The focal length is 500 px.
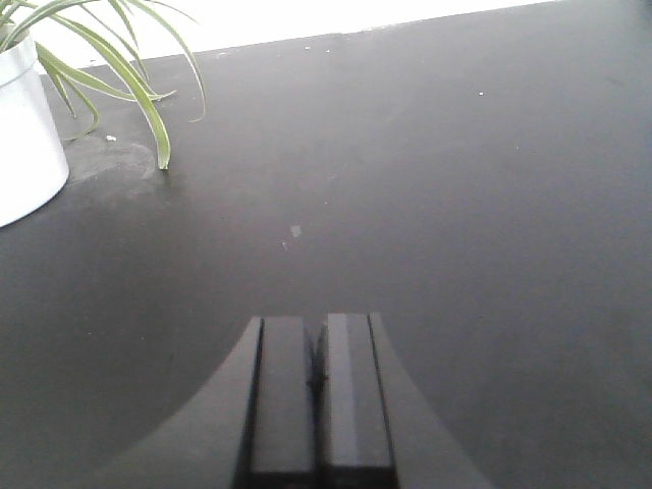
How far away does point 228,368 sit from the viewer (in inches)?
3.83

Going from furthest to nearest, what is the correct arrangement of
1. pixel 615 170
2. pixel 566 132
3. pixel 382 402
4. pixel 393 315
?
pixel 566 132 → pixel 615 170 → pixel 393 315 → pixel 382 402

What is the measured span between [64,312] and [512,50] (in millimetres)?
548

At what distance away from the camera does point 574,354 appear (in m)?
0.256

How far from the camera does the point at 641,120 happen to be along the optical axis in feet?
1.410

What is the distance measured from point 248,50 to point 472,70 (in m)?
0.333

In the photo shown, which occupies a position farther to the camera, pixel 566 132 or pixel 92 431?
pixel 566 132

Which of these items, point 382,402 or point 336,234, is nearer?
point 382,402

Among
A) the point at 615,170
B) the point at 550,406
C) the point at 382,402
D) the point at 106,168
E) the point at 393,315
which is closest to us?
the point at 382,402

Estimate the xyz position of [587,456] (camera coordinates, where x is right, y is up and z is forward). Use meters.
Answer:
(0.115, -0.099, 0.214)

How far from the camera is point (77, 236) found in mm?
402

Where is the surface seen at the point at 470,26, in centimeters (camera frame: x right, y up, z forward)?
(21.3, 26.8, 69.5)

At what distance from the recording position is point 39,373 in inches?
11.47

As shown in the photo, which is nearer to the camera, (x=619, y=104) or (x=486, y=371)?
(x=486, y=371)

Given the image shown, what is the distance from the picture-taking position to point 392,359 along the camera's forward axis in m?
0.100

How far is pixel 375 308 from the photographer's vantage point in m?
0.299

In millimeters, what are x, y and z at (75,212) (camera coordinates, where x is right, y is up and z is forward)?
(-205, 8, 434)

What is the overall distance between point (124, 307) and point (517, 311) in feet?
0.792

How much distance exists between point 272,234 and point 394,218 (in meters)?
0.091

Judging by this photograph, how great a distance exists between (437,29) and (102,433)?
0.650 m

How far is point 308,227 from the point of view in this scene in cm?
37.4

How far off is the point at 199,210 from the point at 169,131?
0.570 ft

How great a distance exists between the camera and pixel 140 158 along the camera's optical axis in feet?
1.655
